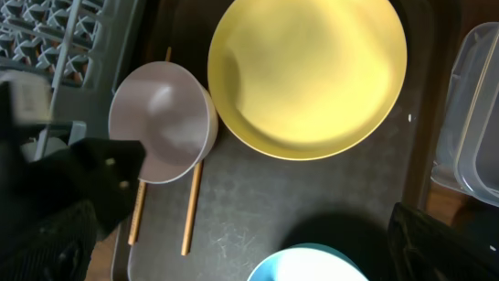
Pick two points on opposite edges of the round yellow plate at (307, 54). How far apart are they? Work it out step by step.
Physical size ~ 18.9 cm
Edge pixels: (208, 62), (406, 62)
Size in pixels = 406 - 208 = 198 px
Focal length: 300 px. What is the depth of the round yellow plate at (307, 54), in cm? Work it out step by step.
Distance = focal length * physical size / size in pixels = 300 * 18.9 / 198 = 28.6 cm
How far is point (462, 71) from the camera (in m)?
0.246
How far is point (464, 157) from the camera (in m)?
0.163
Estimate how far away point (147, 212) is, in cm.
35.3
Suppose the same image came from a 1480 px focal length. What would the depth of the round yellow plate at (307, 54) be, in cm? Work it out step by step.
Distance = focal length * physical size / size in pixels = 1480 * 18.9 / 198 = 141.3 cm
